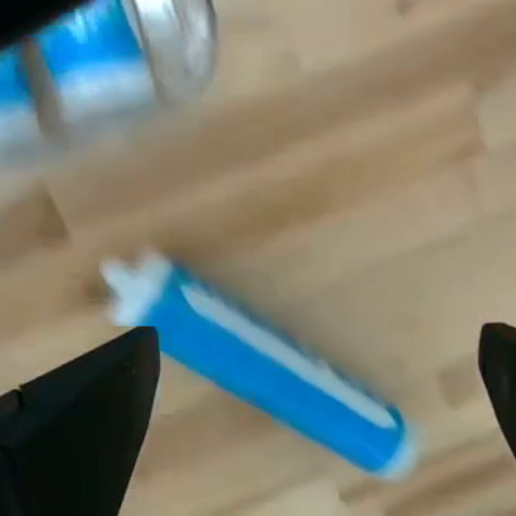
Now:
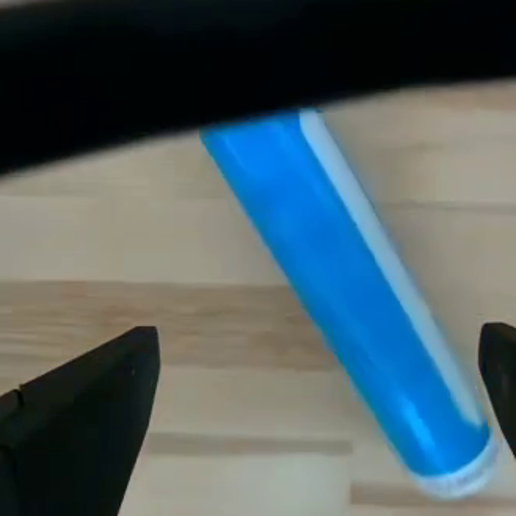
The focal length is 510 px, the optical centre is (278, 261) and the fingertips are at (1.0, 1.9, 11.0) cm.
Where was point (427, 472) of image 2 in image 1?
[375, 466]
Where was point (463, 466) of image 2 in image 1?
[394, 453]
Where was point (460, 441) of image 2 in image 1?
[385, 439]
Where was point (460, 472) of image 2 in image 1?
[394, 457]
